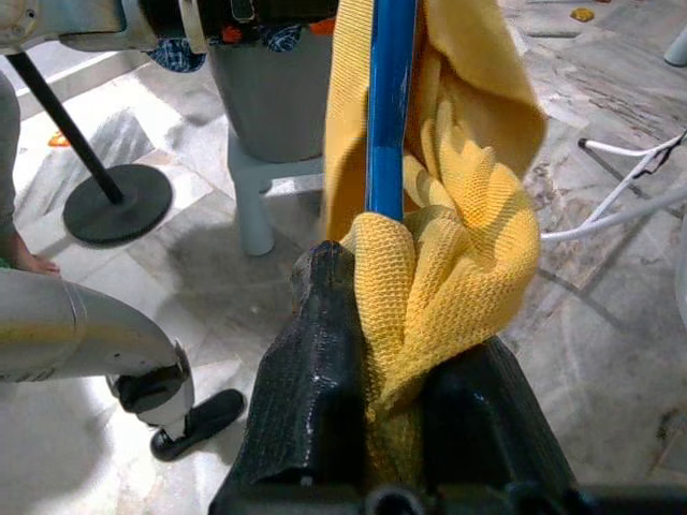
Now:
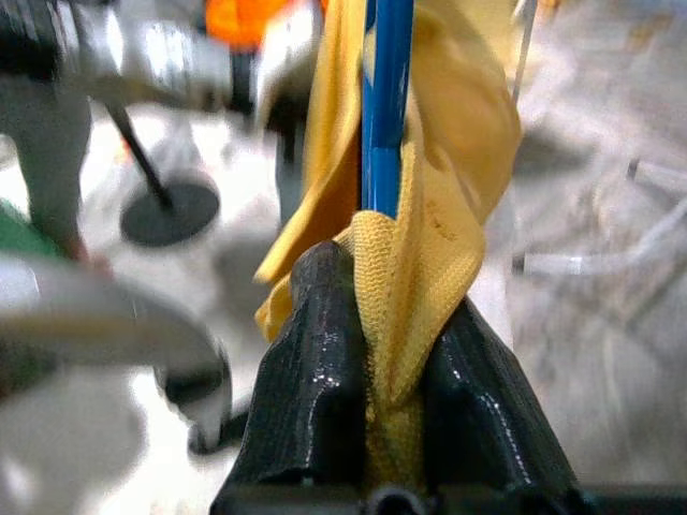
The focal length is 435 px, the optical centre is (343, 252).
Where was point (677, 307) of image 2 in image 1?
[626, 278]
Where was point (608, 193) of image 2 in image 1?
[559, 171]
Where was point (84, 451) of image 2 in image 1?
[33, 465]
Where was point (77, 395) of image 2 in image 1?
[23, 405]
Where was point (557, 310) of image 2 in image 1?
hidden
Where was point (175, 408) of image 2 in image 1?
[134, 412]
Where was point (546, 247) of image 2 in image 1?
hidden
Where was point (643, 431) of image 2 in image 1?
[599, 397]
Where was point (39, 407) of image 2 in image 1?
out of view
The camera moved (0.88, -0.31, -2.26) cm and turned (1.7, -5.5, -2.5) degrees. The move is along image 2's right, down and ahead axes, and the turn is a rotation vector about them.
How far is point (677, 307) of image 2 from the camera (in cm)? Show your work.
Same point in image 1: (626, 278)
Lens distortion: small
Without the rotation = (626, 278) rotated by (-1.7, 5.5, 2.5) degrees = (689, 308)
Disparity in x = 689 - 677 = 12 px
Pixels from centre = 689 - 343 = 346 px
Depth = (focal length · move right - pixels from centre · move ahead) / disparity = (435 · 0.88 - 346 · (-2.26)) / 12 = (382.8 - (-781.96)) / 12 = 1164.76 / 12 = 97.1 cm
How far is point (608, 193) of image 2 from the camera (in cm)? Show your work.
Same point in image 1: (559, 171)
Lens distortion: small
Without the rotation = (559, 171) rotated by (-1.7, 5.5, 2.5) degrees = (616, 191)
Disparity in x = 616 - 608 = 8 px, too small to triangulate
Depth ≈ 118.2 cm
